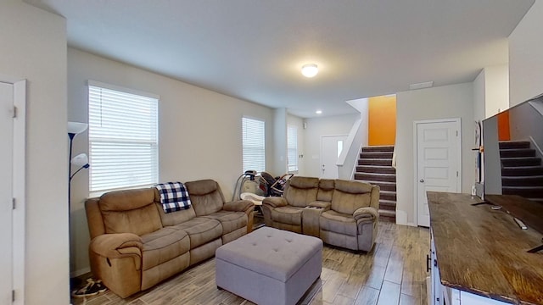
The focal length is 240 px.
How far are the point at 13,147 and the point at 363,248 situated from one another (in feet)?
12.7

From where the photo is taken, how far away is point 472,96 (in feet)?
13.3

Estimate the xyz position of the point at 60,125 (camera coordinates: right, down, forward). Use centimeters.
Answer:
(-186, -24, 212)

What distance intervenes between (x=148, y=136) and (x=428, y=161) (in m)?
4.80

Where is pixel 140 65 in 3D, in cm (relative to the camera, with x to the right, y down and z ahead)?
(-180, -120, 329)

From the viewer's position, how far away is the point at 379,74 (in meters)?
3.64

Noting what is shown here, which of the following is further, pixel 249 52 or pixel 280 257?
pixel 249 52

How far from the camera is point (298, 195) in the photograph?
452 cm

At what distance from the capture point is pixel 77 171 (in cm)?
270

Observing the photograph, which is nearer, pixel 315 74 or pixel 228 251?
pixel 228 251

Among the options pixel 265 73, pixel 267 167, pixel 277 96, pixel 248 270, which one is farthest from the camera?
pixel 267 167

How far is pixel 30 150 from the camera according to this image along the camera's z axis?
1944 mm

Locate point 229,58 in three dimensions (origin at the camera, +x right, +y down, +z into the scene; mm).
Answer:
(-529, -1181, 3018)

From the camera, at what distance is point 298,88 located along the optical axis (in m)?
4.45

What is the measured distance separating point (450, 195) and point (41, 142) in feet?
12.2

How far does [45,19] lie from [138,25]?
2.30 feet

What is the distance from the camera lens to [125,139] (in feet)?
10.6

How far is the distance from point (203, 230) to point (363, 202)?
2.49 metres

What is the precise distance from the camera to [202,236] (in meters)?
3.03

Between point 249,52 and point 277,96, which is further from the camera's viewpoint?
point 277,96

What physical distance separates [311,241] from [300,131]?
575cm

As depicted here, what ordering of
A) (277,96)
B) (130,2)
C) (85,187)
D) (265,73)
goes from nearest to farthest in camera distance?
(130,2)
(85,187)
(265,73)
(277,96)

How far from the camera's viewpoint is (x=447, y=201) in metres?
2.07
